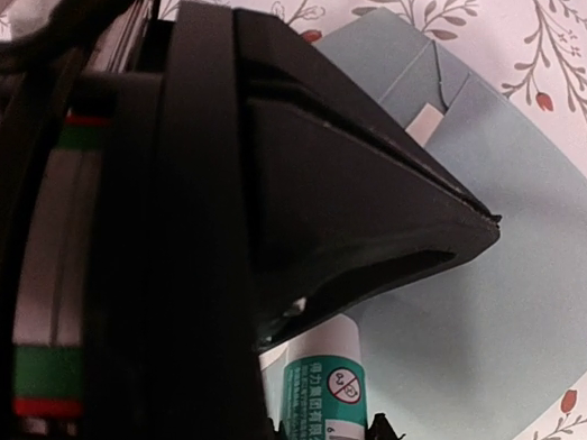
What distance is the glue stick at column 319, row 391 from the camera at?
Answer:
The depth is 8.4 cm.
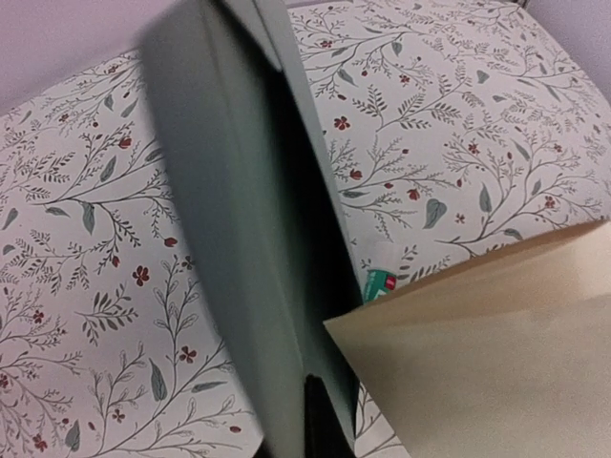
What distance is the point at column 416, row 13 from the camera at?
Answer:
The depth is 39.9 cm.
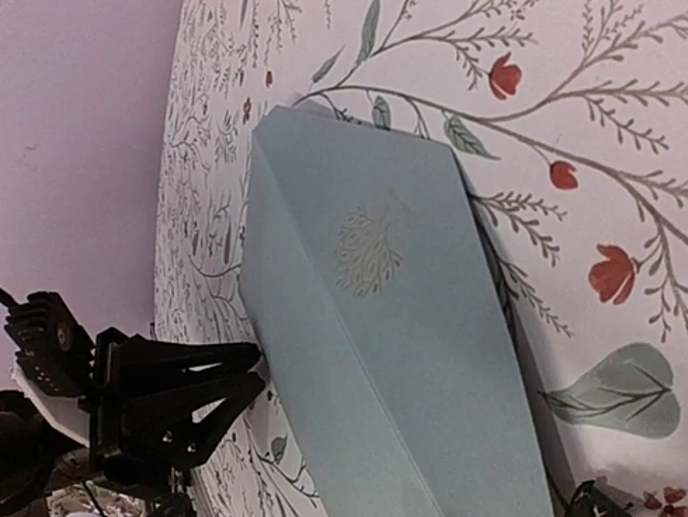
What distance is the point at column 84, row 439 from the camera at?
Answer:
The depth is 23.4 cm.
